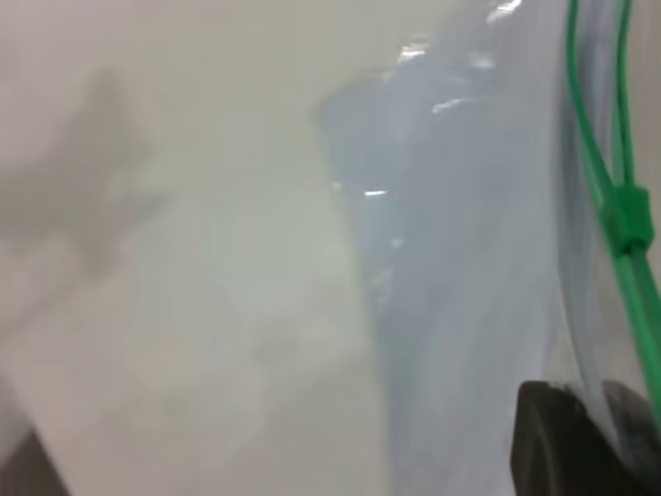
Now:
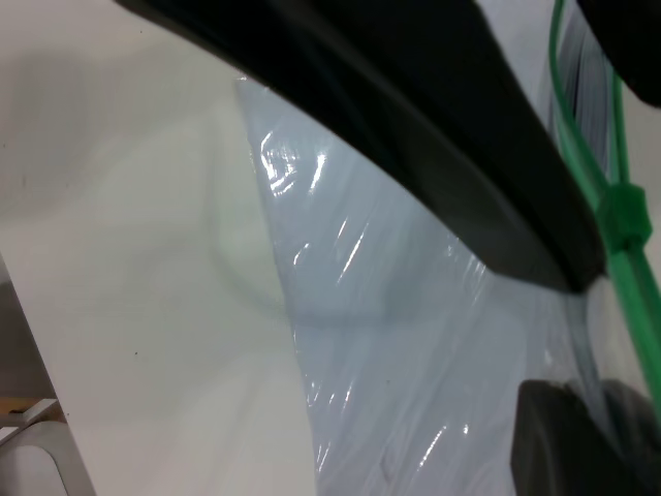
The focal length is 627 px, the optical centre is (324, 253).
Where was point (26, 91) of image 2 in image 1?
[18, 229]
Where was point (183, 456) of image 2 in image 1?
out of view
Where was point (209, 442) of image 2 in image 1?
out of view
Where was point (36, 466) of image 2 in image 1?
out of view
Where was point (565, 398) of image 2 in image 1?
on the gripper
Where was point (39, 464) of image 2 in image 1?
out of view
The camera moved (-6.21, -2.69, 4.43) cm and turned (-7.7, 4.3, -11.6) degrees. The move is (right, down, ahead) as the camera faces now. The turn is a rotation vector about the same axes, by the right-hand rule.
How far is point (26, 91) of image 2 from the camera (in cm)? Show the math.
Match in image 1: (18, 229)
Lens distortion: small
Without the rotation = (18, 229) rotated by (7.7, -4.3, 11.6) degrees = (-29, 71)
Shift in x = -29 − 26 = -55 px
Pixels from centre = -29 − 324 = -353 px
Depth = (focal length × move right − pixels from centre × move ahead) / shift = (627 × (-6.21) − (-353) × 4.43) / (-55) = (-3893.67 − (-1563.79)) / (-55) = -2329.88 / (-55) = 42.4 cm
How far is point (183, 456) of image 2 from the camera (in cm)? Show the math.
Match in image 1: out of view, so can't triangulate
Depth ≈ 33.1 cm
